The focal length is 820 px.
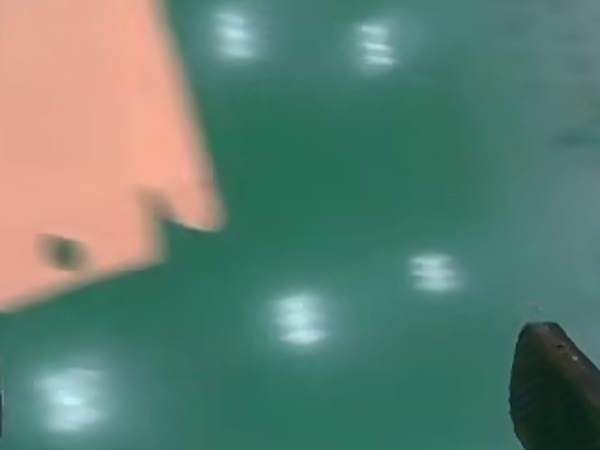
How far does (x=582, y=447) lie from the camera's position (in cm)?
12.5

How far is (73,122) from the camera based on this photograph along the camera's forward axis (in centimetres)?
48.3

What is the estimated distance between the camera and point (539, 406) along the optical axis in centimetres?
14.0

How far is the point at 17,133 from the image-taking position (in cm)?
45.0
